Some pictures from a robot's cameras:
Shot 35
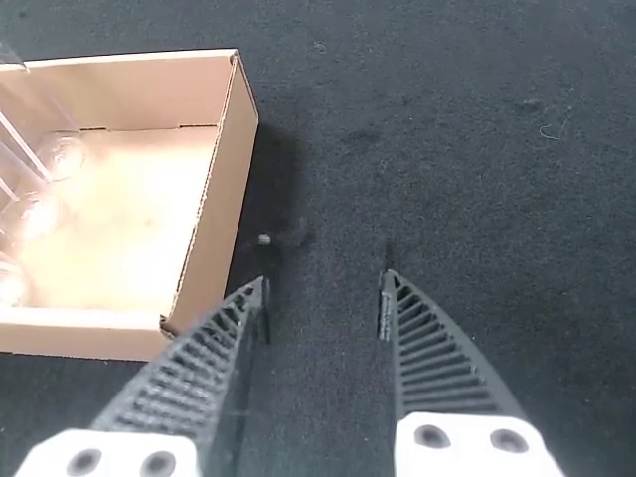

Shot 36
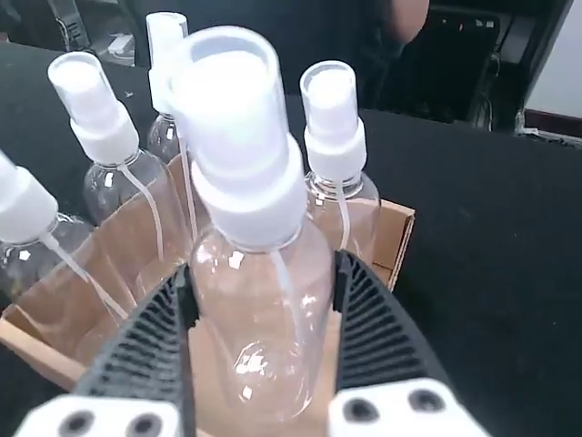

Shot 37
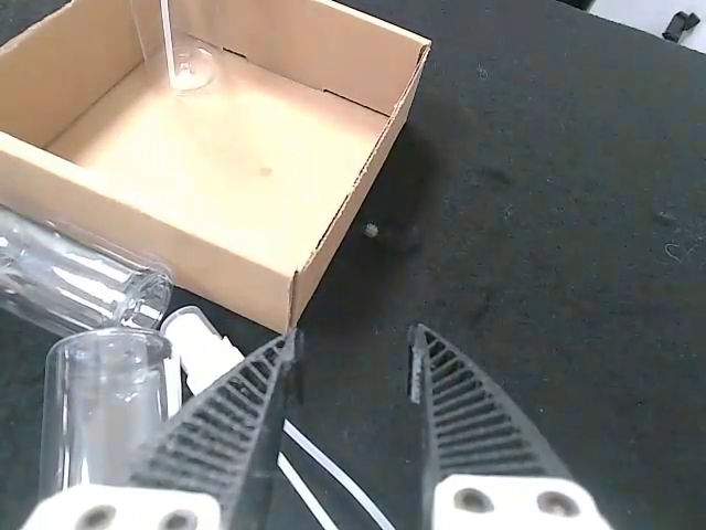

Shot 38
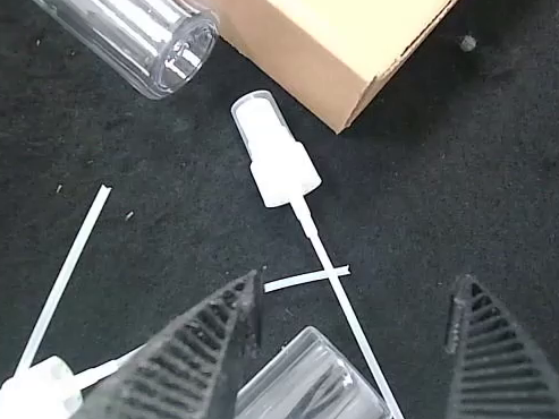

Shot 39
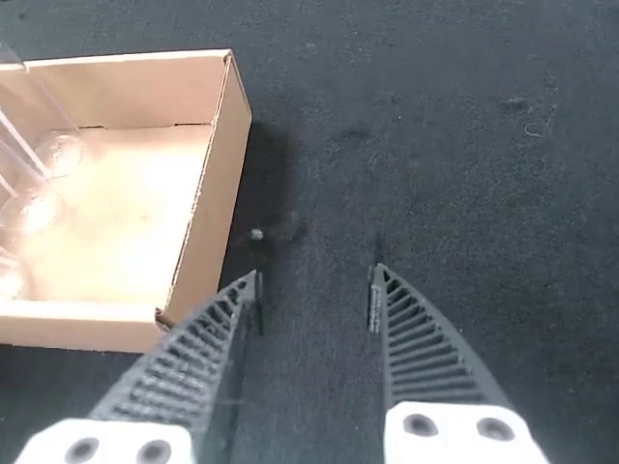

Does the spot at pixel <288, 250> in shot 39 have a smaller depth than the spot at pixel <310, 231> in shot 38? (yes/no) no
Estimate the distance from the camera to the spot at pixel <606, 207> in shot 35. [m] 0.235 m
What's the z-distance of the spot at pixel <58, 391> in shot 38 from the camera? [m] 0.176 m
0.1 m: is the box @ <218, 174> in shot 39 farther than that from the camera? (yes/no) yes
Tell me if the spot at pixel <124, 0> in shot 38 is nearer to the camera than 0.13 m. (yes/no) no
